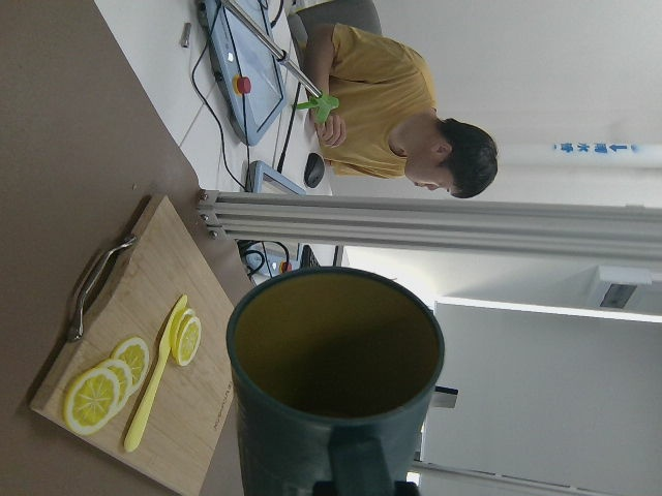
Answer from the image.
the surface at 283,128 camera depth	116.6 centimetres.
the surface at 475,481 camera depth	149.4 centimetres.
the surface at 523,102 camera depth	255.7 centimetres.
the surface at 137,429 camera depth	48.8 centimetres.
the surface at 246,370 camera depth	18.4 centimetres.
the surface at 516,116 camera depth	262.6 centimetres.
